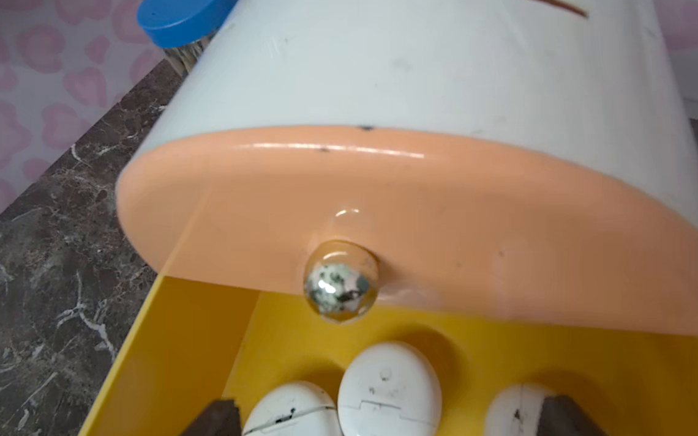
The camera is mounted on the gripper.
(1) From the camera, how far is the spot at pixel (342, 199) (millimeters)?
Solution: 105 mm.
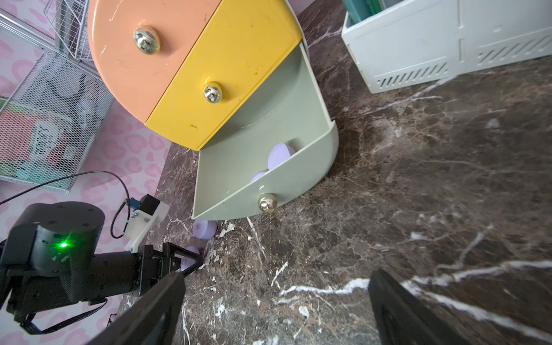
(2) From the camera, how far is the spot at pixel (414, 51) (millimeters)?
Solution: 177 mm.
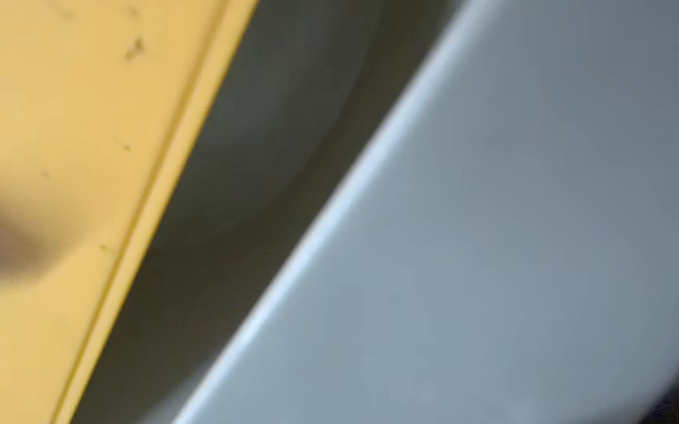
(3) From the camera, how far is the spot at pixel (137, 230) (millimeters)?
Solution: 82 mm.
